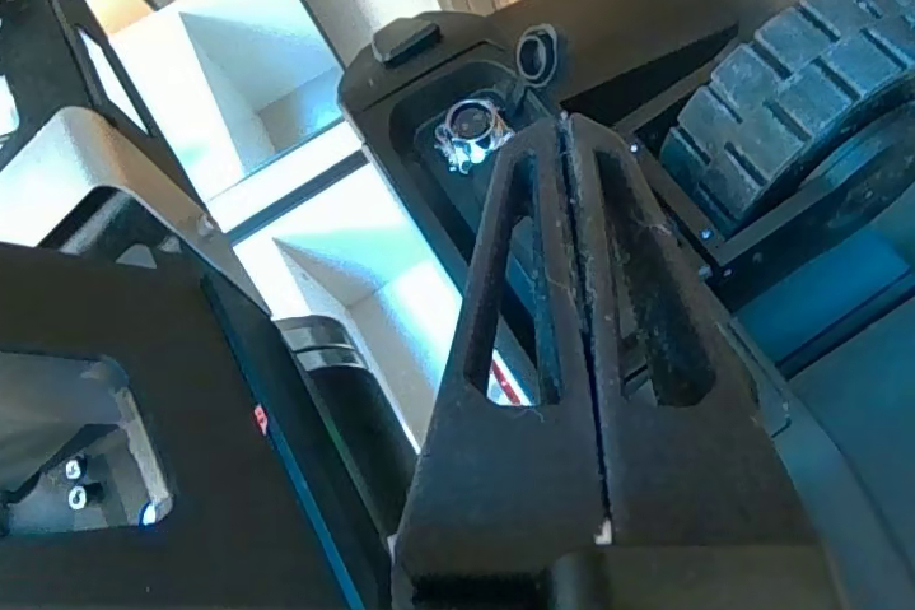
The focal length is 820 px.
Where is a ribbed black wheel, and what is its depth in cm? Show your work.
Position in the image: (841, 59)
Endpoints: (760, 27), (830, 150)
Size in the image = sqrt((830 - 760)^2 + (150 - 27)^2) = 142 px
Physical size ≈ 5.8 cm
Distance = focal length * physical size / size in the image = 820 * 5.8 / 142 = 33.5 cm
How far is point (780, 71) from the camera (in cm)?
32.6
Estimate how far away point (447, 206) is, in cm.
33.8
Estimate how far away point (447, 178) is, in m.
0.347
